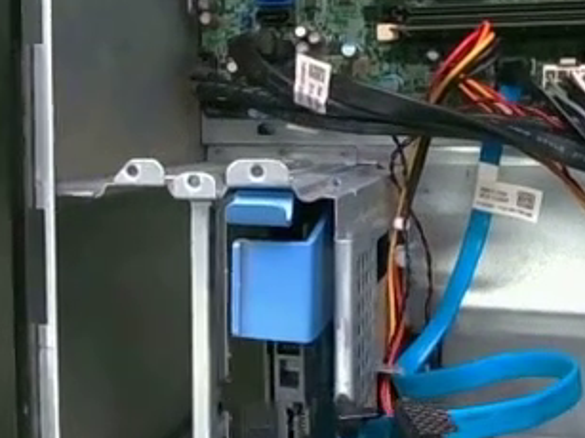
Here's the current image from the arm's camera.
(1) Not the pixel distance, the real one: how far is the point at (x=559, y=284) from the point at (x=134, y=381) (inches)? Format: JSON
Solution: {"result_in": 7.2}
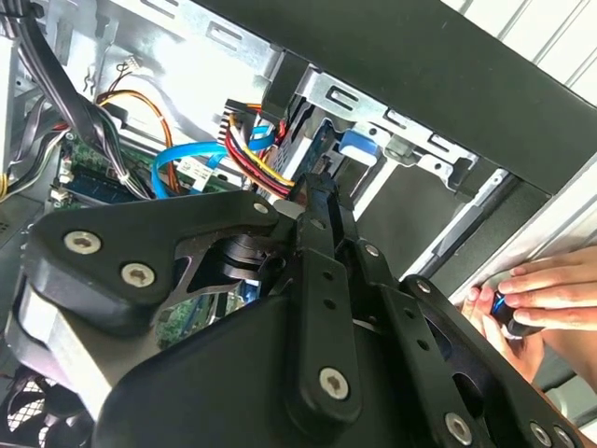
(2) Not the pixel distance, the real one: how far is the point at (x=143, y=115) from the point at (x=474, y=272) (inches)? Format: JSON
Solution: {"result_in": 10.5}
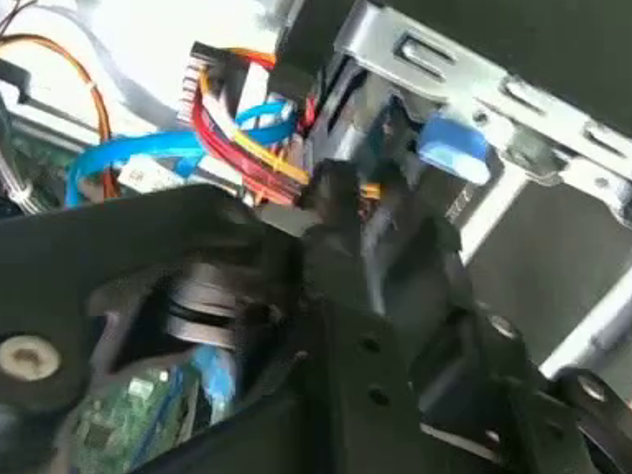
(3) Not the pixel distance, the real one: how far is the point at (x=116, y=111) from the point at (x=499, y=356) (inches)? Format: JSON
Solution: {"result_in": 10.0}
